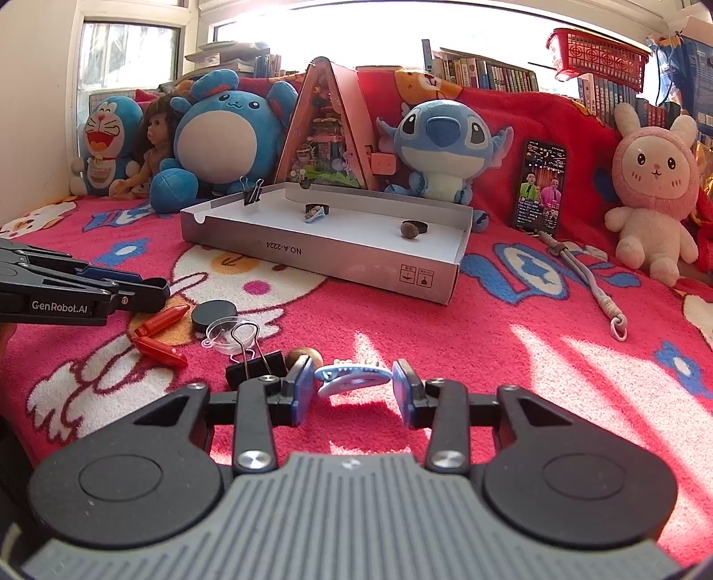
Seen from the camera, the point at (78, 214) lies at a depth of 452 mm.
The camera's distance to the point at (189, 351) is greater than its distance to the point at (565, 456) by 138 mm.
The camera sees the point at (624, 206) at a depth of 410 mm.
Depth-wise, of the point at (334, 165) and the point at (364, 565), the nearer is the point at (364, 565).
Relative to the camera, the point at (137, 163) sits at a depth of 590 mm.
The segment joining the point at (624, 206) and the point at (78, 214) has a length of 968 mm.
